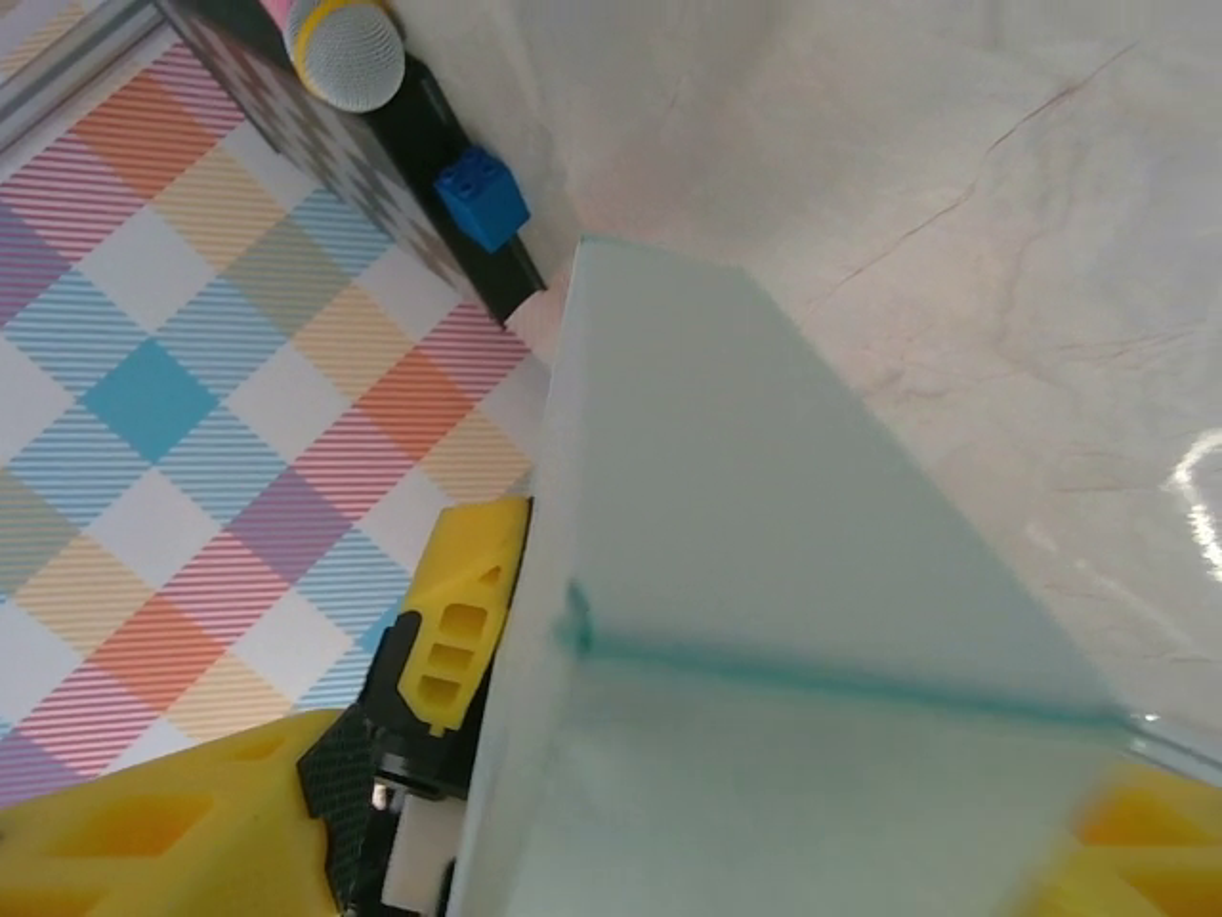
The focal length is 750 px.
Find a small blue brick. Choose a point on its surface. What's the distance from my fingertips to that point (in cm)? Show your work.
Where the fingertips would meet: at (614, 744), depth ≈ 9.3 cm
Small blue brick: at (482, 195), depth ≈ 39.7 cm
Ahead = object depth - fingertip depth = 39.7 - 9.3 = 30.4 cm
Right of the fingertips ≈ -6.5 cm
Down from the fingertips ≈ -17.6 cm
Distance = √(ahead² + right² + down²) = √(30.4² + (-6.5)² + (-17.6)²) = 35.7 cm
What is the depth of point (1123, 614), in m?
0.277
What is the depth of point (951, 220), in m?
0.191
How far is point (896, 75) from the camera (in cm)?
16.9
